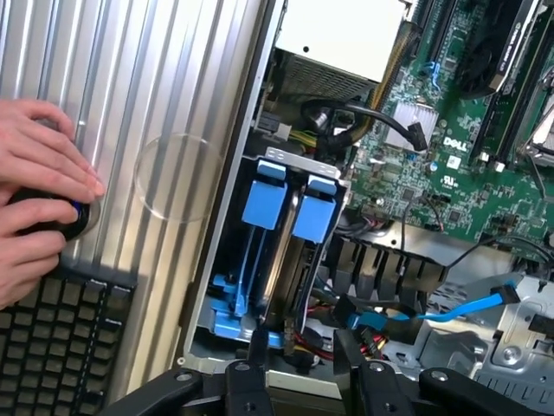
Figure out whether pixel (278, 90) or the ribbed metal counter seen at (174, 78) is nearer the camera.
pixel (278, 90)

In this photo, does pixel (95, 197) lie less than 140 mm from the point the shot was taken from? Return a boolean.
false

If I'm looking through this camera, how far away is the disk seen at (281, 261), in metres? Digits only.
0.220

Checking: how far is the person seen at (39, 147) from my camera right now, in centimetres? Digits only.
28.7

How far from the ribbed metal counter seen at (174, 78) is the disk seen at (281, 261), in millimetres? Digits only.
232

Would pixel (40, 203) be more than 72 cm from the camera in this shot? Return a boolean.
false

